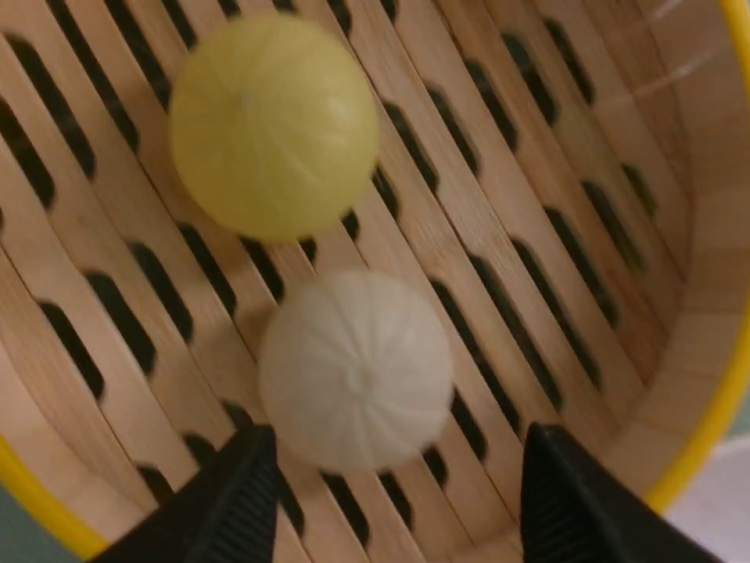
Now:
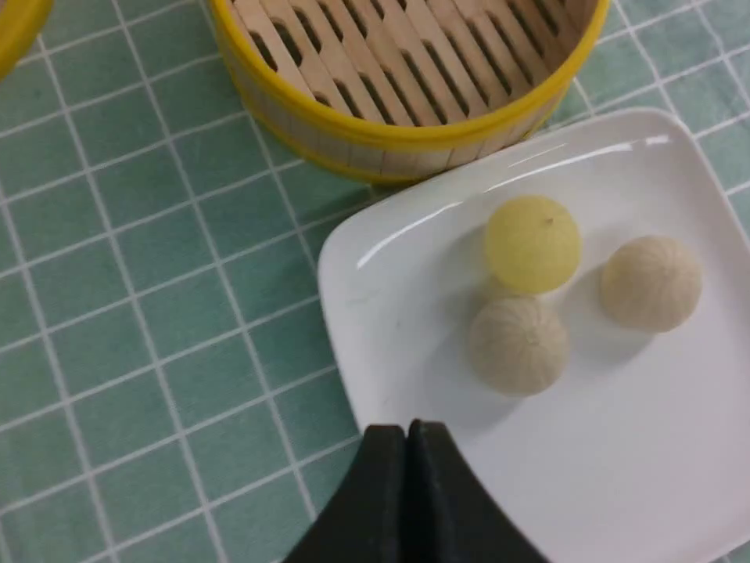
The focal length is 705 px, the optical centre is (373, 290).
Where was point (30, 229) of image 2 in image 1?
out of view
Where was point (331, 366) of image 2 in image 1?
out of view
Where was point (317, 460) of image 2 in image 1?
out of view
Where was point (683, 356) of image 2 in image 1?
out of view
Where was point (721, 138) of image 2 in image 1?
out of view
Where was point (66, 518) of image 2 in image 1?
out of view
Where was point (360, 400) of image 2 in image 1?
out of view
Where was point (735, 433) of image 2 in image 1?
out of view
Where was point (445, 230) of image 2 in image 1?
out of view
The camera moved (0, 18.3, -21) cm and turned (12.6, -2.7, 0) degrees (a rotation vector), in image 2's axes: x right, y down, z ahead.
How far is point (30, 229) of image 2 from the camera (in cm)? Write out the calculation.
Same point in image 1: out of view, so can't triangulate
Estimated depth: about 40.1 cm
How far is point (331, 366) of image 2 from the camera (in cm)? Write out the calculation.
Same point in image 1: out of view, so can't triangulate
Estimated depth: about 39.3 cm
